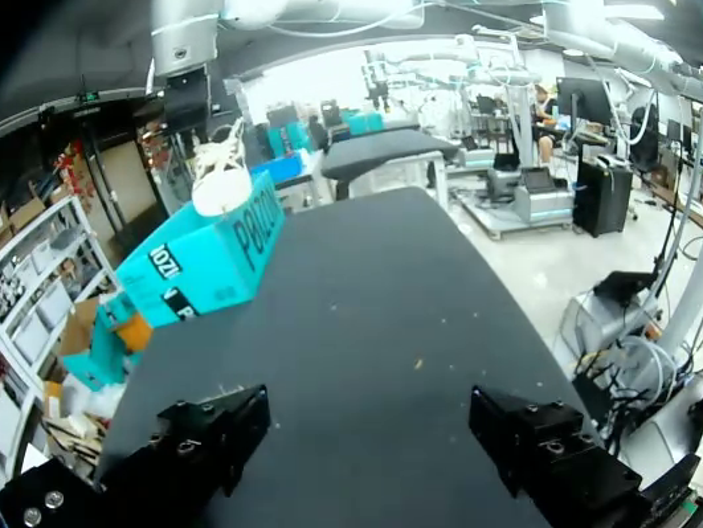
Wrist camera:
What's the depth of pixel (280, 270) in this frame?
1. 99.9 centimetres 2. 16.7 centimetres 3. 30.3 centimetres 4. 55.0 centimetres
4
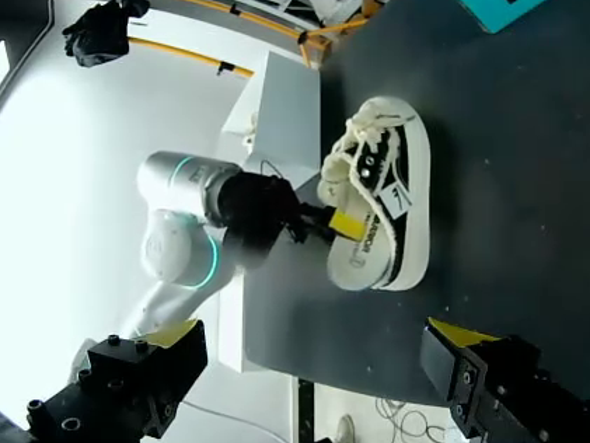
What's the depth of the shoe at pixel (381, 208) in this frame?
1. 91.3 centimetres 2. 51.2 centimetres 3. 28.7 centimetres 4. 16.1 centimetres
3
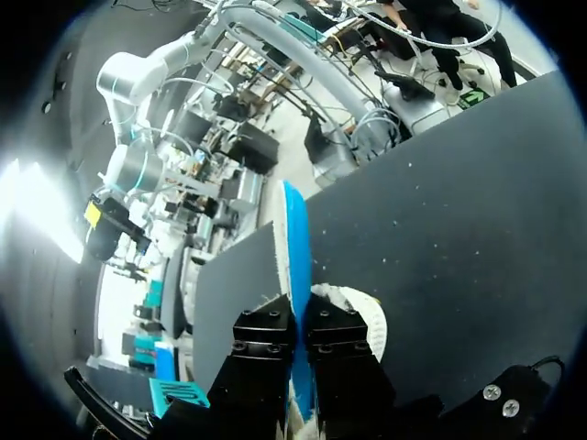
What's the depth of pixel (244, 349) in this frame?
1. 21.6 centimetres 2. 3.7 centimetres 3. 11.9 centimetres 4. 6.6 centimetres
4
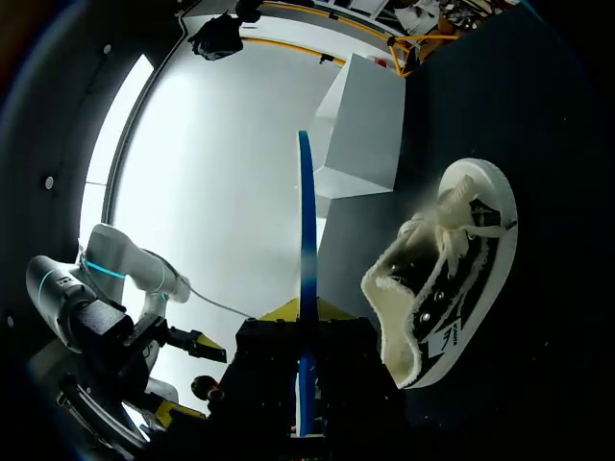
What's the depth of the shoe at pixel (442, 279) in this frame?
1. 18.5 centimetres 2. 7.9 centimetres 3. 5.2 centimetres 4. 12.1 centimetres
4
